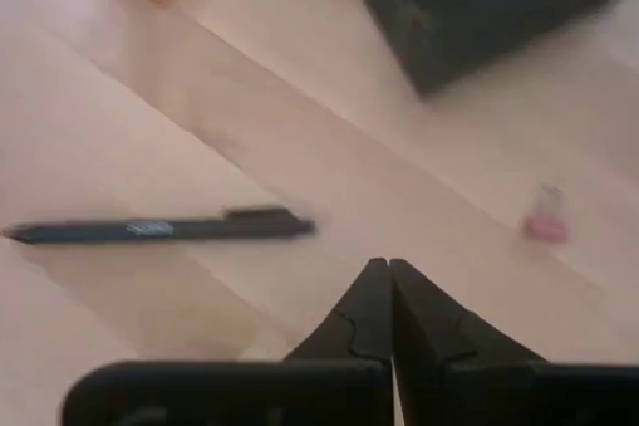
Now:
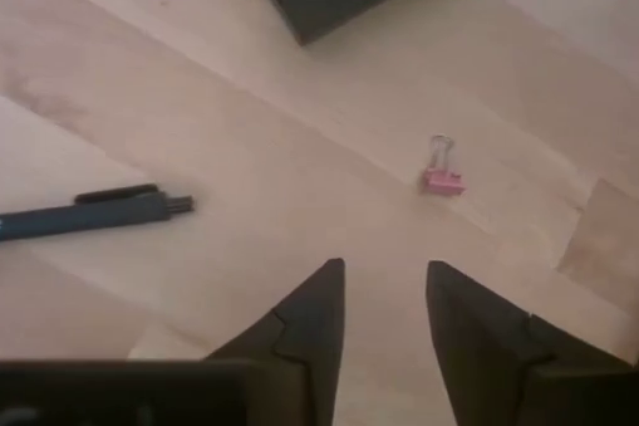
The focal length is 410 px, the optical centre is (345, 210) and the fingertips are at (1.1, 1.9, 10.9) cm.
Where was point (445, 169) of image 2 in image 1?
[549, 218]
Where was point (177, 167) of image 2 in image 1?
[305, 195]
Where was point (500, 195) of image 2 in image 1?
[608, 249]
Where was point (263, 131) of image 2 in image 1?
[380, 171]
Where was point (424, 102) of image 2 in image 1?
[534, 155]
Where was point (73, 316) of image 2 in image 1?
[208, 311]
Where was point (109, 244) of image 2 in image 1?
[244, 254]
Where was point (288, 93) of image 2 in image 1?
[405, 140]
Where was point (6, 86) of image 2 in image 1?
[188, 121]
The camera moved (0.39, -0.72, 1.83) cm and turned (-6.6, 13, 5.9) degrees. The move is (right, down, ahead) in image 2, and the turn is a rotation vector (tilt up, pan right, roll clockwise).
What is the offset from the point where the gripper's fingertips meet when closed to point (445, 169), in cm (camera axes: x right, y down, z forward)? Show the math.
Same point in image 1: (549, 218)
Lens distortion: small
With the camera's turn undone = (549, 218) rotated by (6.6, -13, -5.9) degrees = (442, 157)
Shift in y = 157 - 169 = -12 px
Pixels from centre = 157 - 210 = -53 px
Depth = (focal length × move down - pixels from centre × move ahead) / shift = (410 × (-0.72) - (-53) × 1.83) / (-12) = (-295.2 - (-96.99)) / (-12) = -198.21 / (-12) = 16.5 cm
Right of the camera = (x - centre x) × depth / focal length = (445 - 345) × 16.5 / 410 = 4.0 cm
Down from the camera = (y - centre y) × depth / focal length = (169 - 210) × 16.5 / 410 = -1.6 cm
Offset = (right, down, depth) - fingertips = (4.0, -1.6, 16.5) - (1.1, 1.9, 10.9) = (2.9, -3.5, 5.6) cm
Would the fingertips close on that exact spot? no
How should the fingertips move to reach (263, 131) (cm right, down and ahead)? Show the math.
Same point in image 1: (380, 171)
Lens distortion: small
With the camera's turn undone = (380, 171) rotated by (6.6, -13, -5.9) degrees = (280, 123)
Shift in x = 280 - 263 = 17 px
Pixels from centre = 280 - 345 = -65 px
Depth = (focal length × move right - pixels from centre × move ahead) / shift = (410 × 0.39 - (-65) × 1.83) / 17 = (159.9 - (-118.95)) / 17 = 278.85 / 17 = 16.4 cm
Right of the camera = (x - centre x) × depth / focal length = (263 - 345) × 16.4 / 410 = -3.3 cm
Down from the camera = (y - centre y) × depth / focal length = (131 - 210) × 16.4 / 410 = -3.2 cm
Offset = (right, down, depth) - fingertips = (-3.3, -3.2, 16.4) - (1.1, 1.9, 10.9) = (-4.4, -5.1, 5.5) cm
Would the fingertips close on that exact spot? no
